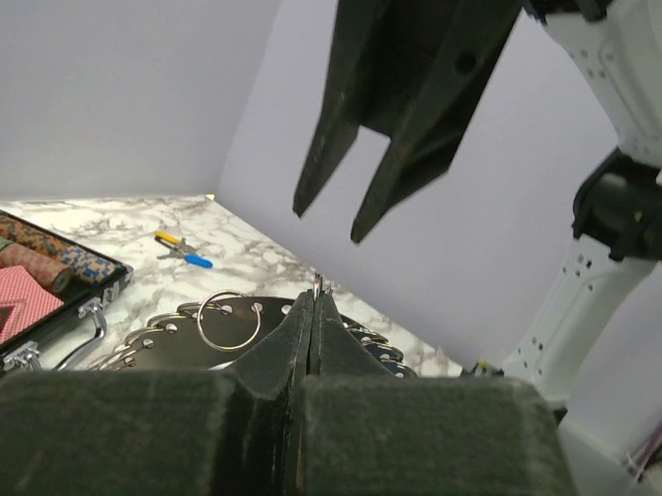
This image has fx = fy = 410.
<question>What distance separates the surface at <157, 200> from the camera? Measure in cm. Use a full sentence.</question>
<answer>The distance from the camera to the surface at <157, 200> is 85.7 cm.</answer>
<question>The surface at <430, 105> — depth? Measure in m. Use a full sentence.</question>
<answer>The surface at <430, 105> has a depth from the camera of 0.160 m.</answer>
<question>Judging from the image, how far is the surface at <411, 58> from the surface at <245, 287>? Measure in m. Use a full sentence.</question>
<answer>Taking depth into account, the surface at <411, 58> and the surface at <245, 287> are 0.564 m apart.</answer>
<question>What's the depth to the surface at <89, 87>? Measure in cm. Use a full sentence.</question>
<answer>From the lens, the surface at <89, 87> is about 64.4 cm away.</answer>
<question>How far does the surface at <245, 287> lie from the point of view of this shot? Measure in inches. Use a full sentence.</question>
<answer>From the viewpoint of this photo, the surface at <245, 287> is 27.5 in away.</answer>
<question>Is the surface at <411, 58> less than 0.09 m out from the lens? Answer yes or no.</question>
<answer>No.</answer>
